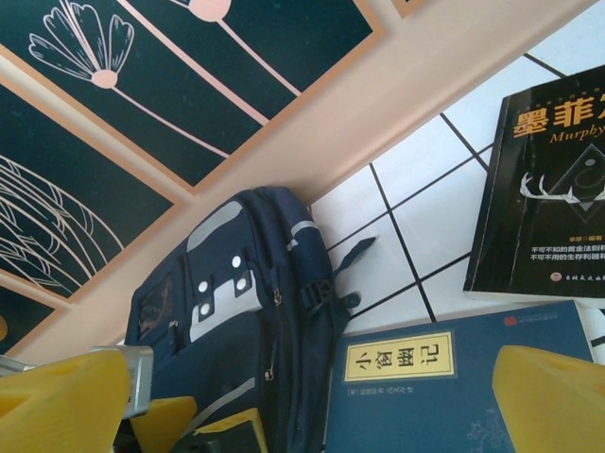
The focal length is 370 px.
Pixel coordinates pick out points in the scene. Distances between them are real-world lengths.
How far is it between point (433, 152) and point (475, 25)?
15.3cm

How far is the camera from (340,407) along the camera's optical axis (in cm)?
29.6

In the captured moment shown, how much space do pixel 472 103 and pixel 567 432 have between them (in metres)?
0.409

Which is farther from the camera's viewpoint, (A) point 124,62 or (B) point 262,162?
(B) point 262,162

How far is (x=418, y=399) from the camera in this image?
0.848 ft

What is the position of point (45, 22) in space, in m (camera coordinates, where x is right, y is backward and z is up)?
(-0.265, -0.383, 0.216)

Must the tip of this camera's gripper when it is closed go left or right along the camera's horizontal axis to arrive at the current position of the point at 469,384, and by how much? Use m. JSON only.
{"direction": "right", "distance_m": 0.107}

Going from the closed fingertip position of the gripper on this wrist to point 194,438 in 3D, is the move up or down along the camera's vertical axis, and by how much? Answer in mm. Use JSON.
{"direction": "down", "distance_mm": 98}

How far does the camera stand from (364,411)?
0.920 feet

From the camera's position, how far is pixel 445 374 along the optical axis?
25.6 cm

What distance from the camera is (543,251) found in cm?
25.5

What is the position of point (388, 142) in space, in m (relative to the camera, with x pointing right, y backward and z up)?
(0.110, -0.480, 0.114)

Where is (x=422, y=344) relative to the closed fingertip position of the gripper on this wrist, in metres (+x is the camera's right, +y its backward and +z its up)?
(0.088, -0.186, -0.052)

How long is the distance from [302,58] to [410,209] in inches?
8.27

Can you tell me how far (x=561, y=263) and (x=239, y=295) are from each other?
30.3cm

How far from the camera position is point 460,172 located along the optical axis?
14.35 inches

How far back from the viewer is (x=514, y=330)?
0.242m

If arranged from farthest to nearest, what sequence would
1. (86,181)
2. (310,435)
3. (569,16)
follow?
(86,181)
(569,16)
(310,435)

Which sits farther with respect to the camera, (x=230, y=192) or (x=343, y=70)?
(x=230, y=192)

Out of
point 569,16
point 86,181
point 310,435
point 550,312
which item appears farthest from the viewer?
point 86,181

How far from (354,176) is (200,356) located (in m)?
0.281

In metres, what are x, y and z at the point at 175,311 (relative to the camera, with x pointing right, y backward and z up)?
(-0.163, -0.477, -0.105)

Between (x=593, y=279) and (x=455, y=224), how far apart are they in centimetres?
12.1

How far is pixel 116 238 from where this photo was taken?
57.9cm

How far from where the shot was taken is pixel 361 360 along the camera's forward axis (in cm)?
30.6

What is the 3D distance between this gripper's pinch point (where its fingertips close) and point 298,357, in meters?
0.234
